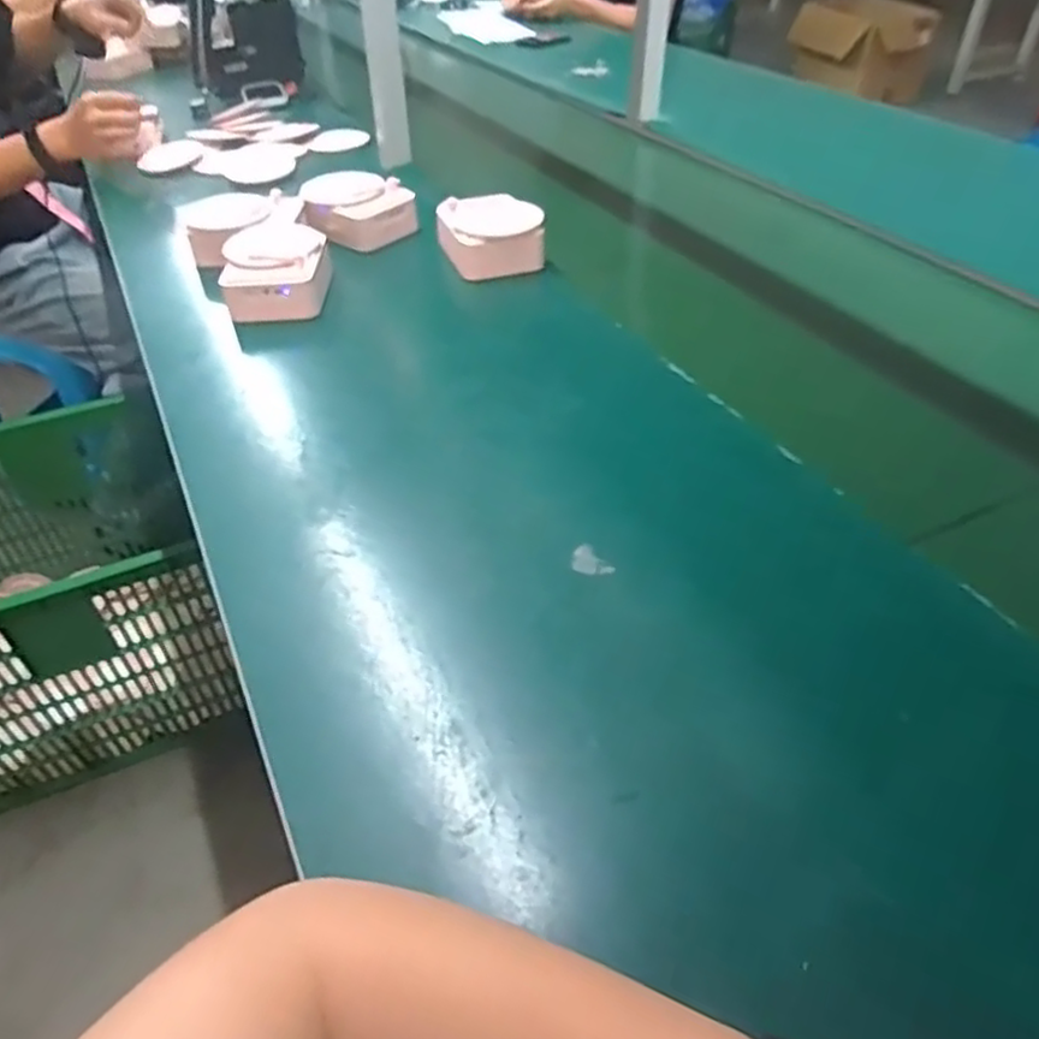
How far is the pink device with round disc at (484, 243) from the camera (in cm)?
87.4
